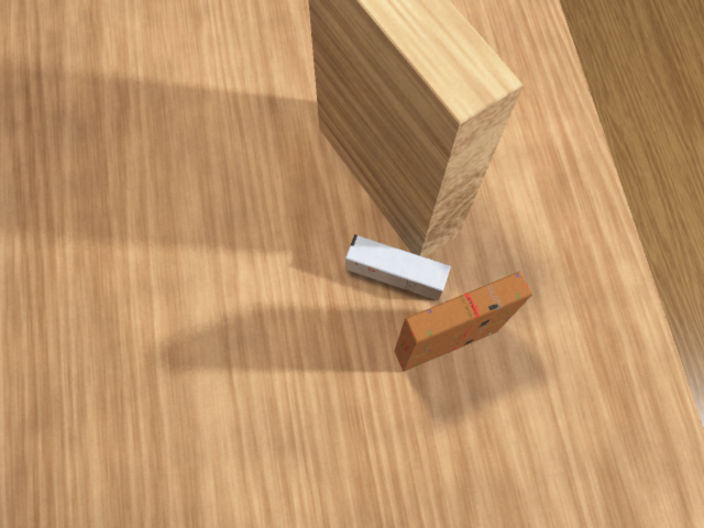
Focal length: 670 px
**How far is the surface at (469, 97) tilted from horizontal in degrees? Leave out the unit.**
0

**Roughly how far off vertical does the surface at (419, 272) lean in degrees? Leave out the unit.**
90

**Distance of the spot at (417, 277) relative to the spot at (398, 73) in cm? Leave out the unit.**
15.8

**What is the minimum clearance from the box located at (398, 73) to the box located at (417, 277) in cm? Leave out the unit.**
0.4

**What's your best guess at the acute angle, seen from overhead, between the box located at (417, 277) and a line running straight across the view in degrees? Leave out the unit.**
20

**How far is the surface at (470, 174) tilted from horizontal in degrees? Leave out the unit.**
90

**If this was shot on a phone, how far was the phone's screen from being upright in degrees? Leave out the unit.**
72

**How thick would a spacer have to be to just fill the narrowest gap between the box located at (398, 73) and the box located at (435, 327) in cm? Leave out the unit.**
5.1

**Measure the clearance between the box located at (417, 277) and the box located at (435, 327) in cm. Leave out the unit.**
2.0

